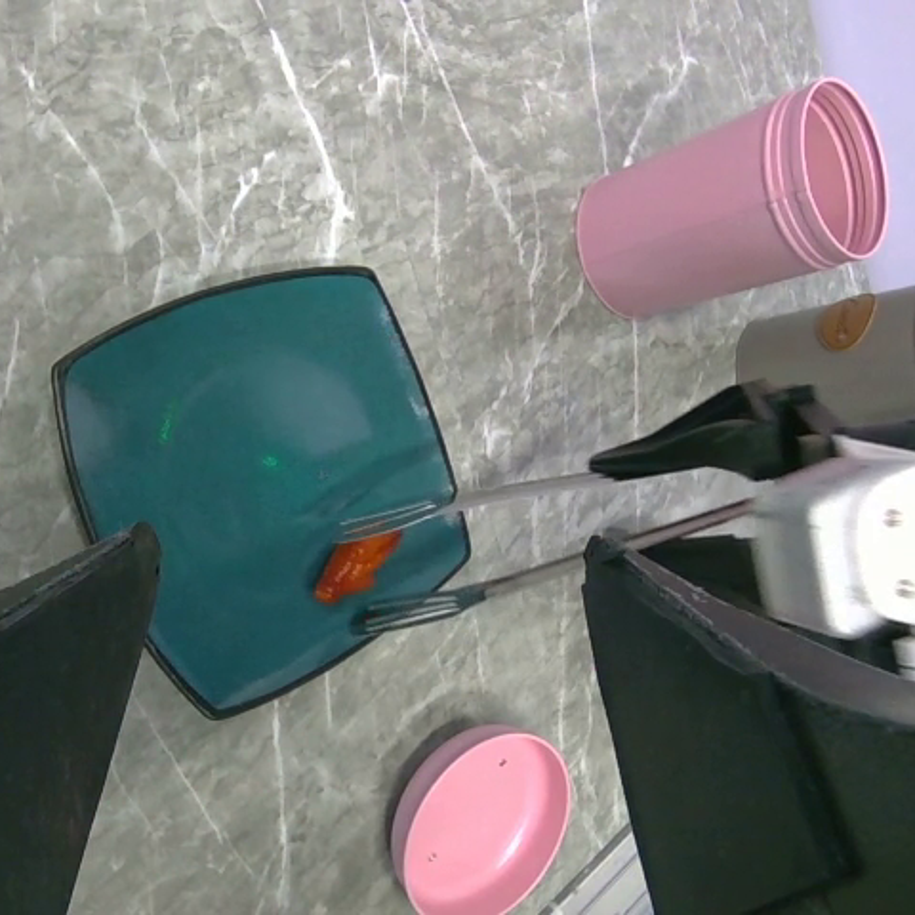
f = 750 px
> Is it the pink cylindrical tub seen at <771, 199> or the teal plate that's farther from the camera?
pink cylindrical tub
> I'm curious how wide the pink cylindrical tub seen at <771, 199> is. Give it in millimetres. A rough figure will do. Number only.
96
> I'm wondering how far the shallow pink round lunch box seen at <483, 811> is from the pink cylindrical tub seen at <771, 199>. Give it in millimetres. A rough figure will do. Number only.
381
